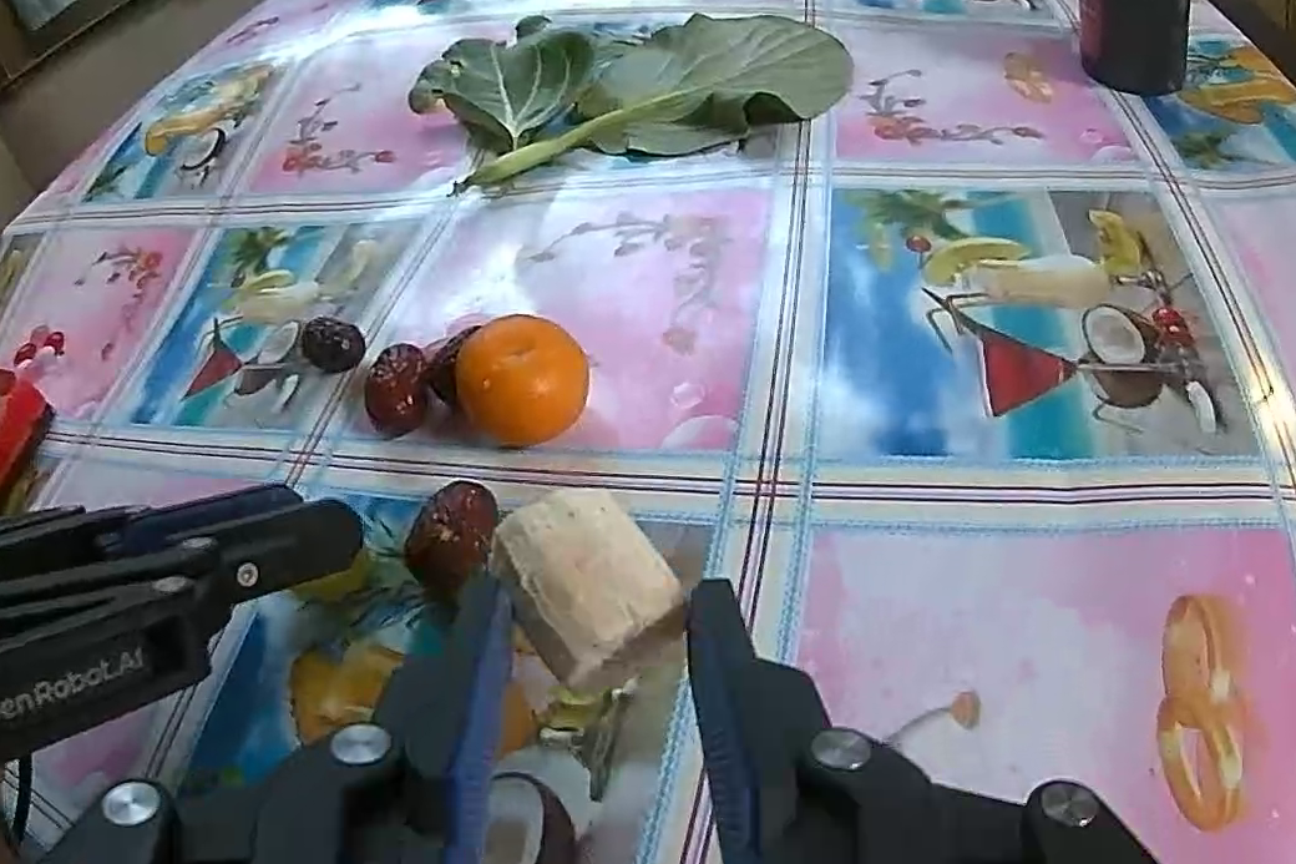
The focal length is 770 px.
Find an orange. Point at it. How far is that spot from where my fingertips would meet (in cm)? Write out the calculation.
Where the fingertips would meet: pixel (600, 624), depth ≈ 12.9 cm
Orange: pixel (524, 370), depth ≈ 19.9 cm
Ahead = object depth − fingertip depth = 19.9 − 12.9 = 7.0 cm
Right of the fingertips ≈ -1.9 cm
Down from the fingertips ≈ -4.8 cm
Straight-line distance = √(ahead² + right² + down²) = √(7.0² + (-1.9)² + (-4.8)²) = 8.7 cm
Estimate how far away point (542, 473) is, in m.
0.211
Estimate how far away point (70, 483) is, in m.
0.280
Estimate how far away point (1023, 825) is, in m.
0.066
